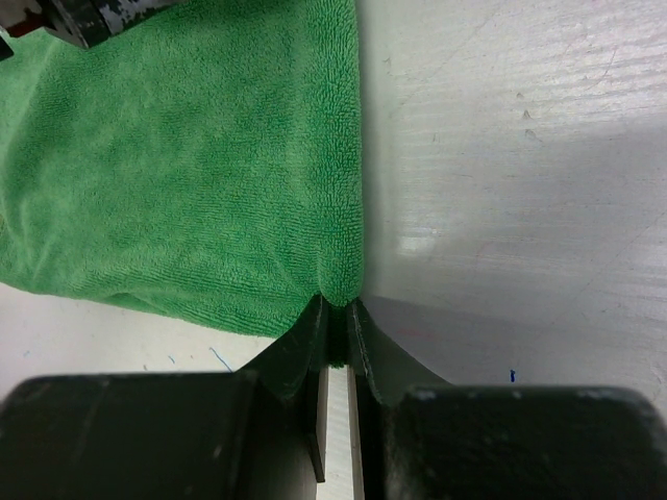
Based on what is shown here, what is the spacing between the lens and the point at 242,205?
0.545 feet

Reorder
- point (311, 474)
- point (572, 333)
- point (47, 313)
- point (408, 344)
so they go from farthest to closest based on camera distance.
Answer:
point (47, 313) > point (408, 344) > point (572, 333) > point (311, 474)

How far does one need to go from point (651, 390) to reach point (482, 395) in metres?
0.108

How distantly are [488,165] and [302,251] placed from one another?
71 millimetres

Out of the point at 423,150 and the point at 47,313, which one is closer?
the point at 423,150

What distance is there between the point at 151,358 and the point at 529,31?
24.3 centimetres

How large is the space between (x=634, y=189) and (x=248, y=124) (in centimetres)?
12.6

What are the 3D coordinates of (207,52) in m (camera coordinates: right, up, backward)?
(-0.051, 0.078, -0.156)

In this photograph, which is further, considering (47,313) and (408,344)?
(47,313)

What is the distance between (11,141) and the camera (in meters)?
0.236

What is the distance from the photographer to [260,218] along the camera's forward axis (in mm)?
162

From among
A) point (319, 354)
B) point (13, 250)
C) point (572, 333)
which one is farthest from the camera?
point (13, 250)

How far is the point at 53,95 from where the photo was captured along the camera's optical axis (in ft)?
0.690

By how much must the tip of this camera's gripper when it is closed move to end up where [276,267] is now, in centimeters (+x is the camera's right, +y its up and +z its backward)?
(-2.5, 1.4, -1.4)

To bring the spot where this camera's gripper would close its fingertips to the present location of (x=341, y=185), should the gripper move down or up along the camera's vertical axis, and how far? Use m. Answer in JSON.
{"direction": "up", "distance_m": 0.042}

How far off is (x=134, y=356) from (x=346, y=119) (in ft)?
0.671

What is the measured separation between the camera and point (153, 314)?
0.733 feet

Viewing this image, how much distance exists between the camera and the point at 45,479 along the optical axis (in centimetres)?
2.9

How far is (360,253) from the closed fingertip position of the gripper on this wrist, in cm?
2.2

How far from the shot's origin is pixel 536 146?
11.2 centimetres

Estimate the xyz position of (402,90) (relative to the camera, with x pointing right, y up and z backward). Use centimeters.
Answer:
(1.9, 5.2, -12.8)

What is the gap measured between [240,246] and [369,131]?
0.073m

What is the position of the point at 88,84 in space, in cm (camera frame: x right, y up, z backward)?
(-12.5, 8.4, -19.9)

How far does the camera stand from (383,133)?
13.5 centimetres

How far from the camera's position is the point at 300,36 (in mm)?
136

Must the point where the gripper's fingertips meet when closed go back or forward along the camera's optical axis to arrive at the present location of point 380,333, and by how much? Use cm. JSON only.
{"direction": "back", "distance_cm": 4.5}

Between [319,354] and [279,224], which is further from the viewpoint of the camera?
[279,224]
